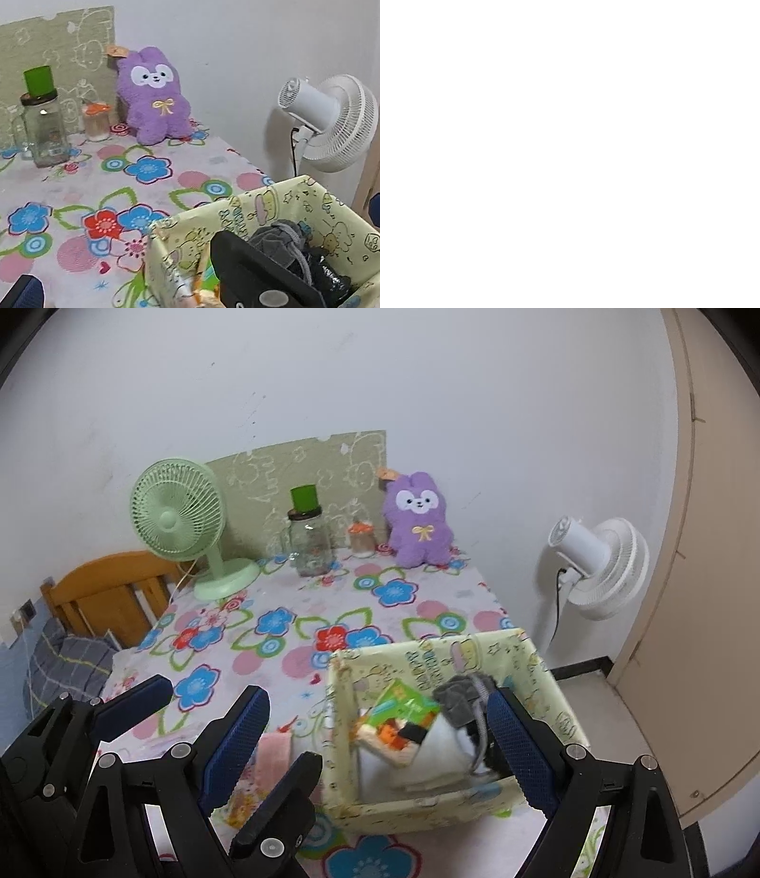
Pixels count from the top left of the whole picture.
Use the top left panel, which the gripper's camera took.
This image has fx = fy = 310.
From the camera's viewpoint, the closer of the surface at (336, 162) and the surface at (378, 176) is the surface at (336, 162).
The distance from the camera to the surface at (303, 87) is 727 millimetres.
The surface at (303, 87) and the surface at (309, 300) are 737 millimetres apart.
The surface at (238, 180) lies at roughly 503 millimetres from the camera.
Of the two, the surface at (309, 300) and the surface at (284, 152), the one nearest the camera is the surface at (309, 300).
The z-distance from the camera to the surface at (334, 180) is 1254 millimetres.
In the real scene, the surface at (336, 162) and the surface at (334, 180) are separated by 571 millimetres, point to point.
